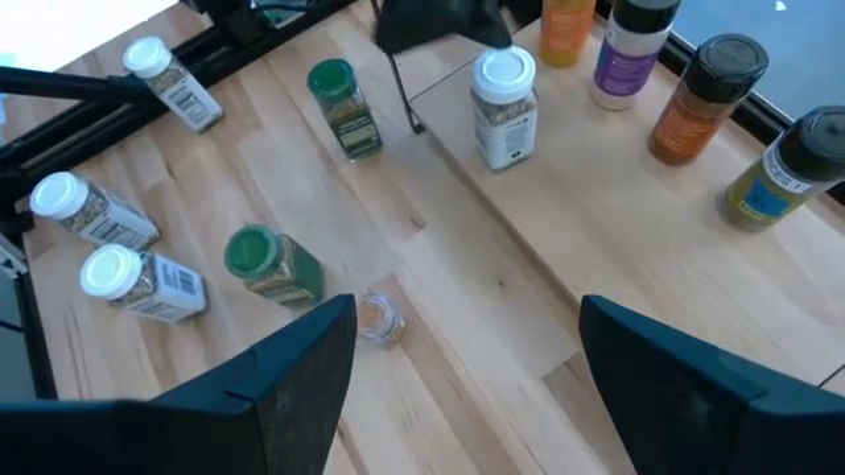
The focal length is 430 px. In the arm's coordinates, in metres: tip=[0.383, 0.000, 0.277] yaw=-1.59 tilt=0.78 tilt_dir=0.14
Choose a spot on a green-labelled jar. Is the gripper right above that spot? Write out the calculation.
Green-labelled jar: pixel (271, 263)
Where the gripper would land: (494, 390)
Error right in the picture ≈ -0.163 m
Error up in the picture ≈ 0.086 m
Picture right, in the arm's axes = (cos(yaw), sin(yaw)) = (cos(-1.59), sin(-1.59)) = (-0.019, -1.000)
Picture up, in the arm's axes = (-sin(yaw), cos(yaw)) = (1.000, -0.019)
Move = error right × picture right + error up × picture up = -0.163 × (-0.019, -1.000) + 0.086 × (1.000, -0.019) = (0.089, 0.161) m
Goal = tip + move = (0.383, 0.000) + (0.089, 0.161) = (0.472, 0.161) m
Length of the move = √(0.089² + 0.161²) = 0.184 m
Lined up (within 0.02 m)? 0.184 ≥ 0.02, so no
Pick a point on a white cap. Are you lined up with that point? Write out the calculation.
White cap: pixel (506, 66)
Where the gripper would land: (494, 390)
Error right in the picture ≈ 0.024 m
Error up in the picture ≈ 0.209 m
Picture right, in the arm's axes = (cos(yaw), sin(yaw)) = (cos(-1.59), sin(-1.59)) = (-0.019, -1.000)
Picture up, in the arm's axes = (-sin(yaw), cos(yaw)) = (1.000, -0.019)
Move = error right × picture right + error up × picture up = 0.024 × (-0.019, -1.000) + 0.209 × (1.000, -0.019) = (0.209, -0.028) m
Goal = tip + move = (0.383, 0.000) + (0.209, -0.028) = (0.592, -0.028) m
Length of the move = √(0.209² + (-0.028)²) = 0.211 m
Lined up (within 0.02 m)? 0.211 ≥ 0.02, so no
